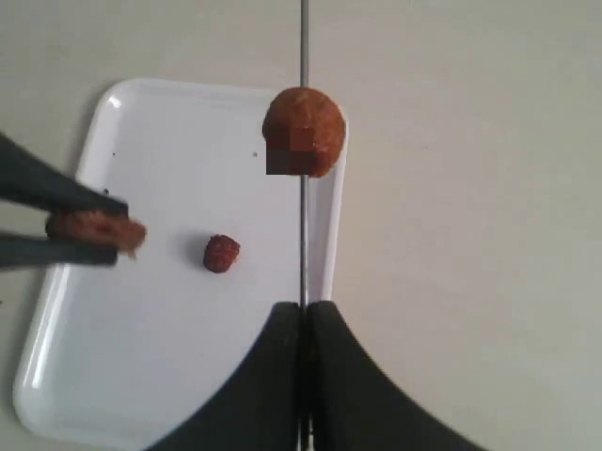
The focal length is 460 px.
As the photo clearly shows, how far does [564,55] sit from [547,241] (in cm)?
15.4

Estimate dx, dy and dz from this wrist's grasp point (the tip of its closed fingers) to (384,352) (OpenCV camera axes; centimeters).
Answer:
(5.3, 6.1, 18.2)

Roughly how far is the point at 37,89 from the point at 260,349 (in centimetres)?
37.3

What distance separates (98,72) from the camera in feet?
1.252

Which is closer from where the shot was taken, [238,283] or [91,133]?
[238,283]

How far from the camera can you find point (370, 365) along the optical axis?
8.6 cm

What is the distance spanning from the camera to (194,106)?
1.198ft

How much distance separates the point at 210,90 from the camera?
36.6 centimetres

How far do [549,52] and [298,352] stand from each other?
370 mm

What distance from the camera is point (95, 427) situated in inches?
11.55

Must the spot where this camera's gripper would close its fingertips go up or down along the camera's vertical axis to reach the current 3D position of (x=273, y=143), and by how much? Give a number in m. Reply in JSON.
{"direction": "up", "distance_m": 0.049}

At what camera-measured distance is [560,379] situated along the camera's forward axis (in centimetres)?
29.4

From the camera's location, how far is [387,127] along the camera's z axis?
1.162 ft

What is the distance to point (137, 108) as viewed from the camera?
1.206ft

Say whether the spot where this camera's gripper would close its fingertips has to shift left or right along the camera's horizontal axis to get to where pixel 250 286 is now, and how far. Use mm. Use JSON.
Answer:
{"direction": "left", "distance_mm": 35}

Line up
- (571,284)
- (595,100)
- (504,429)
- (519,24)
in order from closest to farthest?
(504,429), (571,284), (595,100), (519,24)

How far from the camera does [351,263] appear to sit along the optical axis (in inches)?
12.64

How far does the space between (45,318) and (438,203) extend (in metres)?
0.280

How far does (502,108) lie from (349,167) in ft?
0.414

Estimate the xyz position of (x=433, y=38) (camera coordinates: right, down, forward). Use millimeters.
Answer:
(108, -137, 378)

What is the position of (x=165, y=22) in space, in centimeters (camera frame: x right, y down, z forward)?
(-11.4, -15.7, 39.6)

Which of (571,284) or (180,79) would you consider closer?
(571,284)

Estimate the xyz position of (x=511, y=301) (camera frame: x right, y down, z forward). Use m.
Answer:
(0.140, 0.063, 0.310)

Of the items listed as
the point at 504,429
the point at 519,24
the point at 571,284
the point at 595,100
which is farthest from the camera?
the point at 519,24

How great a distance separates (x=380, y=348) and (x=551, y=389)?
0.108m

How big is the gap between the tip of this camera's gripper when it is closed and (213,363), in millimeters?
203

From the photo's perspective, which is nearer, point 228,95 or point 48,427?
point 48,427
